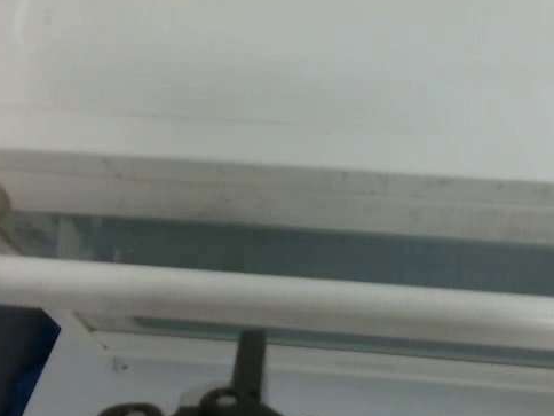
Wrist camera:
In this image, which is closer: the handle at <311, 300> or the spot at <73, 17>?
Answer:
the handle at <311, 300>
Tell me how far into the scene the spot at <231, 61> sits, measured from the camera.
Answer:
approximately 31.9 centimeters
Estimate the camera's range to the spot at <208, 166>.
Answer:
approximately 29.6 centimeters
